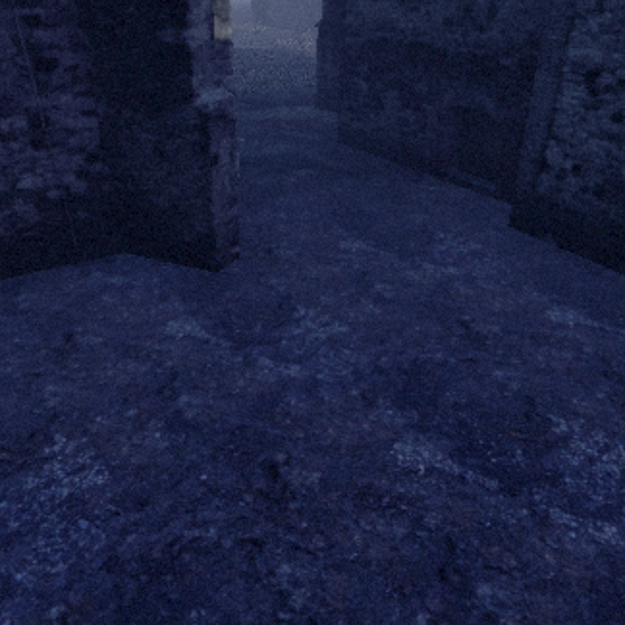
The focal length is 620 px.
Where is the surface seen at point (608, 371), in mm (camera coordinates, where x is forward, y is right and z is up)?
(6669, 3188, -646)

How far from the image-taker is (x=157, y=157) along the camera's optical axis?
27.1 ft

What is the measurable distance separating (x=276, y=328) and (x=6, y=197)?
4.03 meters

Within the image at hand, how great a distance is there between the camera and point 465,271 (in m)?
8.83

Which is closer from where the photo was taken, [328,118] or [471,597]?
[471,597]

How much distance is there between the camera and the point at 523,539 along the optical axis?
469cm

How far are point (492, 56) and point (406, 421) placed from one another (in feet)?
24.5

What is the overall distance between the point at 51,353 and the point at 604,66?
7833mm

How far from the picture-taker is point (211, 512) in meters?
4.90

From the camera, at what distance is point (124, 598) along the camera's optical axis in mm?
4205

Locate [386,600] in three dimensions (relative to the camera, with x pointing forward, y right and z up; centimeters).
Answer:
(421, 51, -201)

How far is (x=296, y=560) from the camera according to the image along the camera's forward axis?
4501 millimetres

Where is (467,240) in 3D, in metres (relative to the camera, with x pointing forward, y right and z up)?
(9.80, 2.44, 1.12)

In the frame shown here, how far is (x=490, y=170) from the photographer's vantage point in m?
11.9

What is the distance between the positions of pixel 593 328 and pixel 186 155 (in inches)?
217

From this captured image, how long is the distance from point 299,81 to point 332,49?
13.1ft

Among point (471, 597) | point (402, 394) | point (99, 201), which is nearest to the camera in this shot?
point (471, 597)

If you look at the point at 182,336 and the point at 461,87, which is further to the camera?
the point at 461,87

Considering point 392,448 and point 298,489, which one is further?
point 392,448

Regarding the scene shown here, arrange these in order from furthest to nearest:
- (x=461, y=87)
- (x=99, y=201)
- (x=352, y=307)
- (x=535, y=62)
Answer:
(x=461, y=87)
(x=535, y=62)
(x=99, y=201)
(x=352, y=307)

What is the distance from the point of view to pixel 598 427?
19.2 feet

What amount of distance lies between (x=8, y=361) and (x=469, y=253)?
6.44 meters

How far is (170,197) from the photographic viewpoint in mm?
8478
